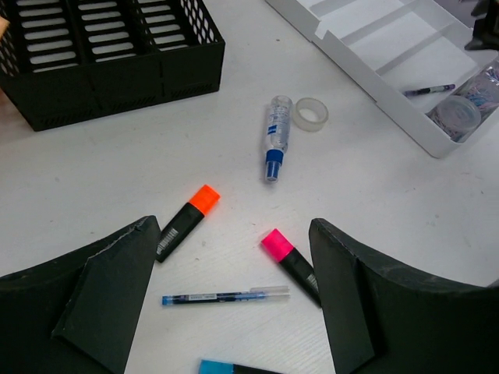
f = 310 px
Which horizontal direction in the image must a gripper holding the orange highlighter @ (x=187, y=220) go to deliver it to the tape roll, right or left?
Right.
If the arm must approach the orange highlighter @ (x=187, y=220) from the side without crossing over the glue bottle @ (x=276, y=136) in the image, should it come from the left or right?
Left.
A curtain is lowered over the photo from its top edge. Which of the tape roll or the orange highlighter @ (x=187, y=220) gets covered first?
The tape roll.
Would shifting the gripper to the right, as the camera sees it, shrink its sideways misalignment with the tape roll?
Yes.
